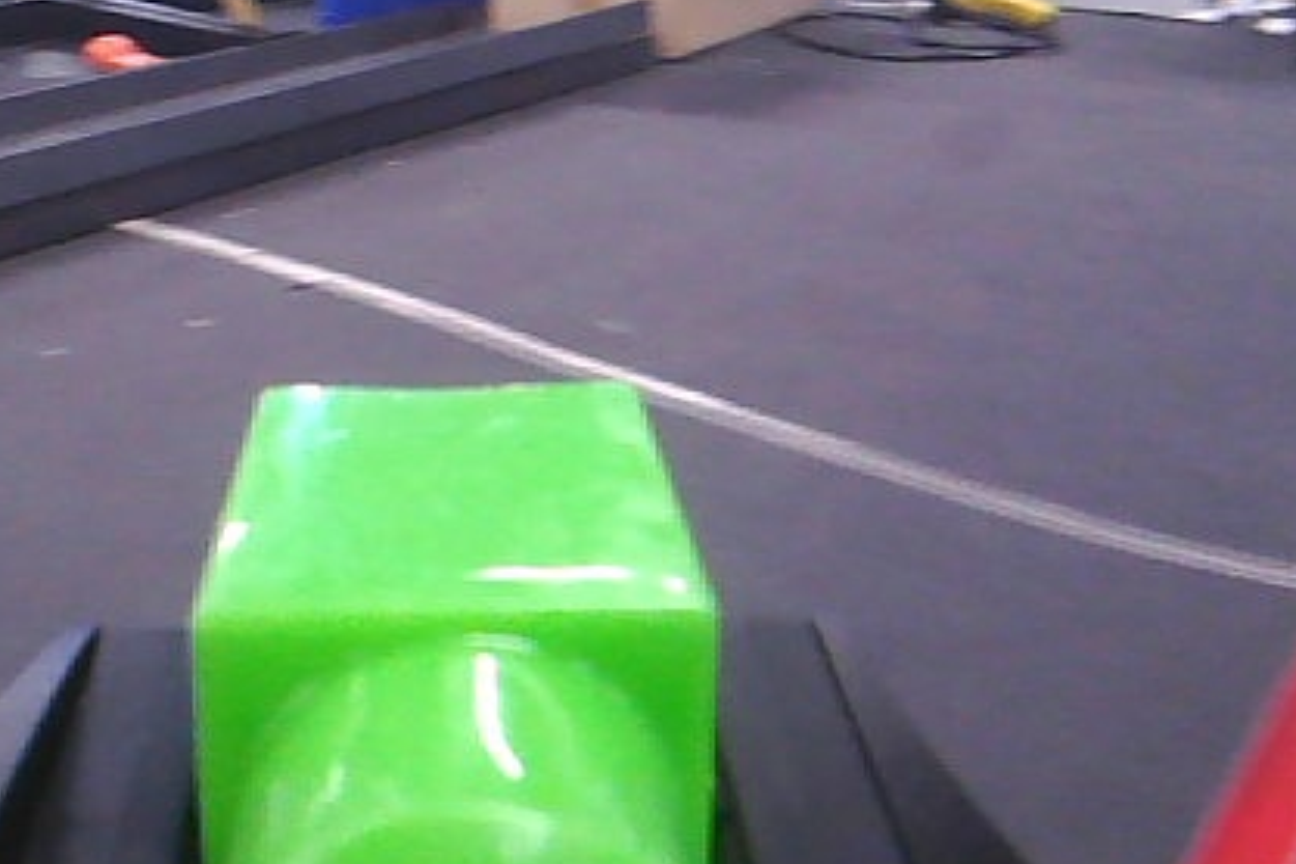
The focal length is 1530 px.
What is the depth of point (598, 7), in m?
1.715
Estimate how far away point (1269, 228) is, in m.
1.216
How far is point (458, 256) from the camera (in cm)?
117.1
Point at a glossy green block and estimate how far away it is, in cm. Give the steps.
Position in the image: (458, 620)
Edges: (199, 747), (711, 739)
Apparent size = sqrt((711 - 199)^2 + (747 - 739)^2) = 512 px
Real size ≈ 3.2 cm
Depth = focal length * real size / apparent size = 1530 * 3.2 / 512 = 9.6 cm
